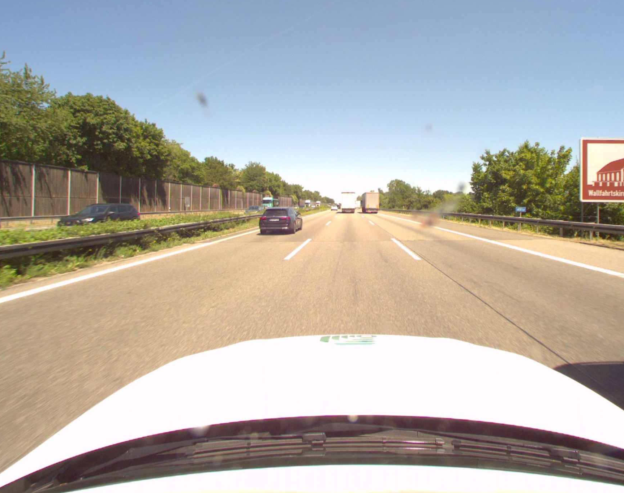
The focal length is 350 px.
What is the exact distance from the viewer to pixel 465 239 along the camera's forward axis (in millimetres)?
14512

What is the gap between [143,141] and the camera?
46.2 meters

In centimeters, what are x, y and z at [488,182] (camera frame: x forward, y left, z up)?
(3408, -1823, 648)

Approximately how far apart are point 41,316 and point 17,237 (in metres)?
4.73

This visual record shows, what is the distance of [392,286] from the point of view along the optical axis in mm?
6531

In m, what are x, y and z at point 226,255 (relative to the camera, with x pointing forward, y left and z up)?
(11.34, 2.60, -0.22)

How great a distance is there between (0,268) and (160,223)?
7.02 m

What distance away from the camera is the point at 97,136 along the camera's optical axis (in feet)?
148

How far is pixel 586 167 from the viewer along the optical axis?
14.0 m

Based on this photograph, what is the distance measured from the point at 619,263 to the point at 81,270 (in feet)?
44.3

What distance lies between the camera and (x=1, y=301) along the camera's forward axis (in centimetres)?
649

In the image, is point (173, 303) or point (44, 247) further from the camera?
point (44, 247)

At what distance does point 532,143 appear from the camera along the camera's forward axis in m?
29.1

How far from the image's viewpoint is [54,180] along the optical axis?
35.7m

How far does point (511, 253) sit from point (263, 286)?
7651 mm

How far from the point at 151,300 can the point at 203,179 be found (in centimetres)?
6893

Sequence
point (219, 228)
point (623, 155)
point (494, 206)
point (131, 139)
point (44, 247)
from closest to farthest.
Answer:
point (44, 247) → point (623, 155) → point (219, 228) → point (494, 206) → point (131, 139)

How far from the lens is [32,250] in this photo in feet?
28.7

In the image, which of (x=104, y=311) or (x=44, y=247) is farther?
(x=44, y=247)

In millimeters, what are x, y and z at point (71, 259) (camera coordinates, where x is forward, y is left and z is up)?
(9802, 6164, -271)

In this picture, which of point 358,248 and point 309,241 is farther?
point 309,241

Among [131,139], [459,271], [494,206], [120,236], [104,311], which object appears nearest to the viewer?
[104,311]

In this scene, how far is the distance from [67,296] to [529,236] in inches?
628
